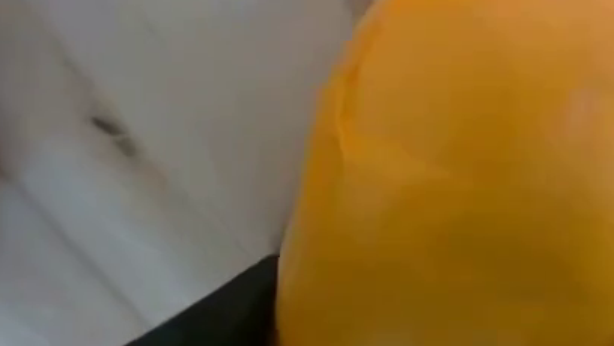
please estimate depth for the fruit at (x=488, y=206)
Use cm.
Somewhere near 6.3 cm.

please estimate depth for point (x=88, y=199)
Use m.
The camera is 0.104 m from point (x=88, y=199).

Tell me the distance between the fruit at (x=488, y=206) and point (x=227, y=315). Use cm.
Roughly 4.3 cm in a straight line.

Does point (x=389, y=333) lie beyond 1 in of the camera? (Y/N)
Y

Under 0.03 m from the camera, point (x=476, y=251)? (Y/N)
N

